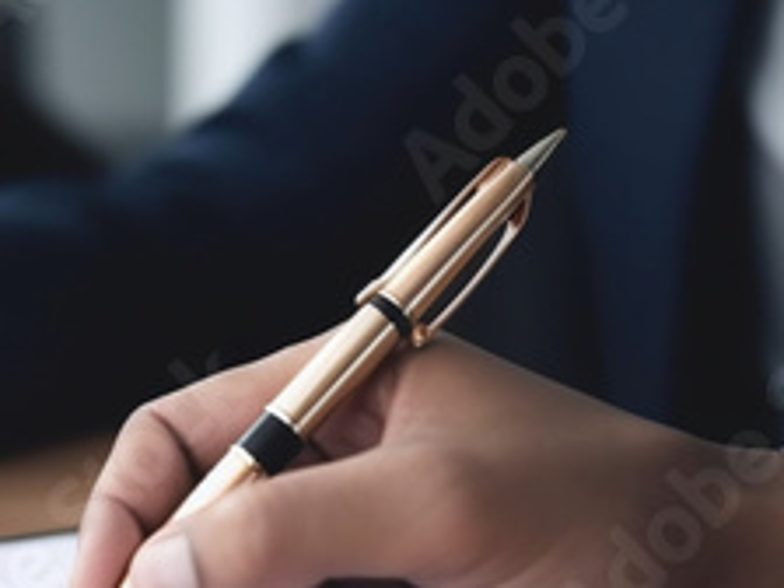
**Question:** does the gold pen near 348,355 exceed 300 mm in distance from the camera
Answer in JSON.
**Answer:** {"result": true}

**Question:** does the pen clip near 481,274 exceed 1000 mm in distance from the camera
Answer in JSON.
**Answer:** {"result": false}

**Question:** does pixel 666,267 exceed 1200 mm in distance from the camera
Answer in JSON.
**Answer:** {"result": false}

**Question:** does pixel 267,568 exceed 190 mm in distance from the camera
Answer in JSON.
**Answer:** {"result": true}

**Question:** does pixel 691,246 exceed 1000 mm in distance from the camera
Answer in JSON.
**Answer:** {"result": false}

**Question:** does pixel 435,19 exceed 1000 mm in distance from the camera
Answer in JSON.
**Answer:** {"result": false}

